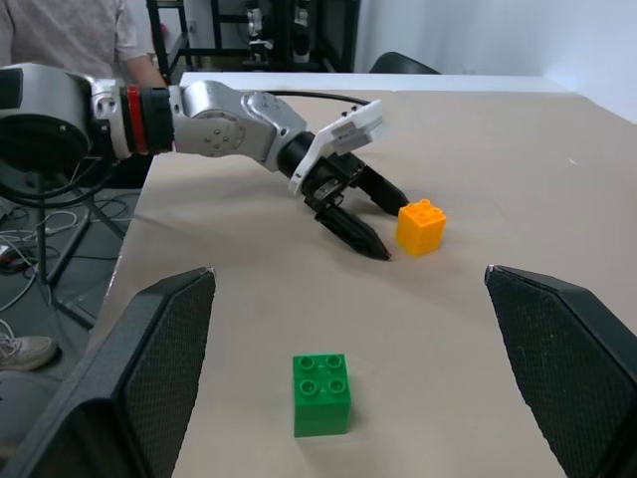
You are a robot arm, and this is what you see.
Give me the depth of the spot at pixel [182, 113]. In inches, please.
13.4 in
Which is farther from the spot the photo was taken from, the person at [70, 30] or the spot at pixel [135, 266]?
The person at [70, 30]
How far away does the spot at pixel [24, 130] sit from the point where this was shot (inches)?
11.2 in
